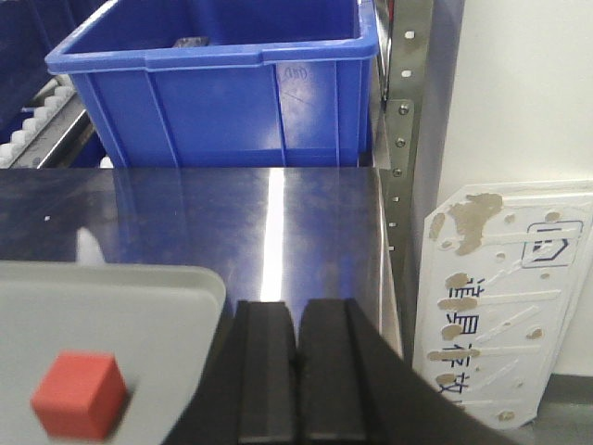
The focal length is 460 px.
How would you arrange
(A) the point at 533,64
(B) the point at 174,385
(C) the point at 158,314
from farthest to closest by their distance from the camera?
(A) the point at 533,64 → (C) the point at 158,314 → (B) the point at 174,385

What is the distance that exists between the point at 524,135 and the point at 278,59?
0.449 m

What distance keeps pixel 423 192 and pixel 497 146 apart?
0.148 meters

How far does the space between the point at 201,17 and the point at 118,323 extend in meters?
0.645

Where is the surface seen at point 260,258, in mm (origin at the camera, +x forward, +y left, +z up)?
(406, 31, -44)

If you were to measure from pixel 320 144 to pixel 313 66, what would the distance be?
0.303ft

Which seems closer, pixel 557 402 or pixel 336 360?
pixel 336 360

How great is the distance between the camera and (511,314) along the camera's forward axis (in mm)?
909

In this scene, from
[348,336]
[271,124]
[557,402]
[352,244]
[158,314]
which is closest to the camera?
[348,336]

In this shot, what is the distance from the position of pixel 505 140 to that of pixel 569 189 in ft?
0.512

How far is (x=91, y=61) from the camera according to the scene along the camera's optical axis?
0.476 meters

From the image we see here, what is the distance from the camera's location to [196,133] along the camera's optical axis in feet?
1.727

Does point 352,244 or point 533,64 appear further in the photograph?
point 533,64

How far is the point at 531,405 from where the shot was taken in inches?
41.97

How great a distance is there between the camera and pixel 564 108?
26.97 inches

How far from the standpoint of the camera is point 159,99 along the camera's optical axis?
499 millimetres

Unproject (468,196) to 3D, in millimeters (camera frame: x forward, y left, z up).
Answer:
(771, -286, 20)

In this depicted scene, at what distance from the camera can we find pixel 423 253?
2.740 ft

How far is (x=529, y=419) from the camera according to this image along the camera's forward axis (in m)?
1.091

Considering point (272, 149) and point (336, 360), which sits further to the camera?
point (272, 149)

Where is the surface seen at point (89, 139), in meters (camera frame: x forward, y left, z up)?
(0.697, 0.310, 0.103)

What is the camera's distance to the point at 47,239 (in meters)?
0.456

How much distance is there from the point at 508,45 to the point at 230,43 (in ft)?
1.555
